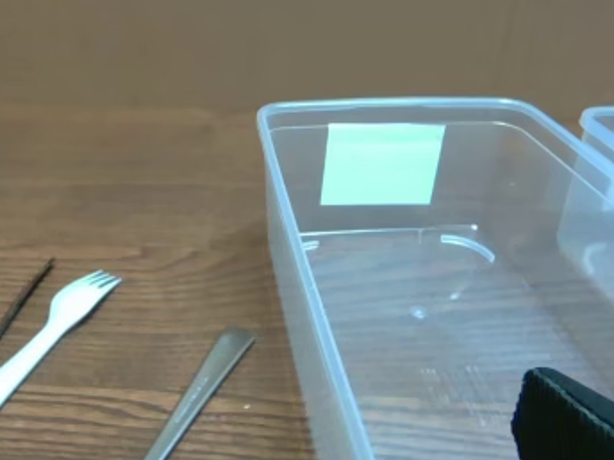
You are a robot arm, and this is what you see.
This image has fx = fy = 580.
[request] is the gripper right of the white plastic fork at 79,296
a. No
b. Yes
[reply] b
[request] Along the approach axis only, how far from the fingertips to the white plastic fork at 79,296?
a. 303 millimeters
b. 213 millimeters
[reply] b
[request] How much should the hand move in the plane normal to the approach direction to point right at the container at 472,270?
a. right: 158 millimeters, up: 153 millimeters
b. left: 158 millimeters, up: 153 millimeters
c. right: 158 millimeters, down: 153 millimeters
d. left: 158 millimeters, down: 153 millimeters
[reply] c
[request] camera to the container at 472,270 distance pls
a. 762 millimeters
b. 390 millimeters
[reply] b
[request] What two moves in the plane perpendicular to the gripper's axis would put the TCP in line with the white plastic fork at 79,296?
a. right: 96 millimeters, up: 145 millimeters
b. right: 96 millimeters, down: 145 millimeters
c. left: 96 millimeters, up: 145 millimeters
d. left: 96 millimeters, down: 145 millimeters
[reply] d
